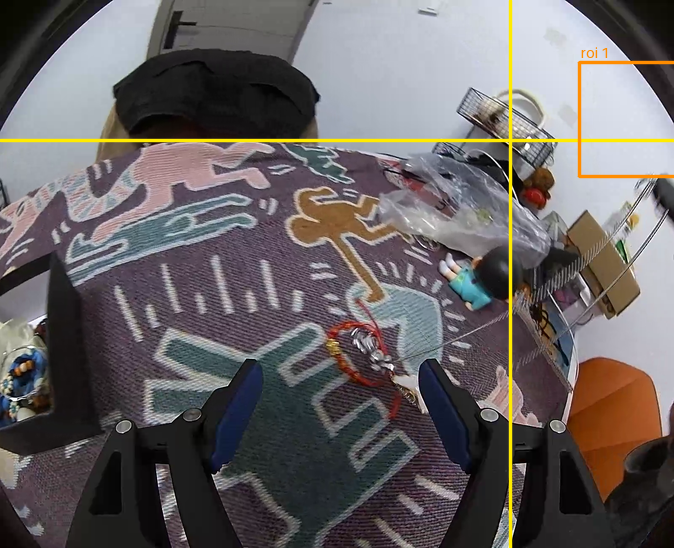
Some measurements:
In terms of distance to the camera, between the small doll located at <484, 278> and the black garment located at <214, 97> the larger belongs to the black garment.
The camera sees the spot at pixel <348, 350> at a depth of 206 mm.
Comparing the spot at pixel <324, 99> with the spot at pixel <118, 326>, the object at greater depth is the spot at pixel <324, 99>.
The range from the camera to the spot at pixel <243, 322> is 189 mm.
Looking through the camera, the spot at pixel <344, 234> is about 298 mm away.
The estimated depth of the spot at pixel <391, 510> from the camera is 132 mm.
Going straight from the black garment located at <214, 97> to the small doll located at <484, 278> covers 585 mm.
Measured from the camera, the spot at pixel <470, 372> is 232 mm away.
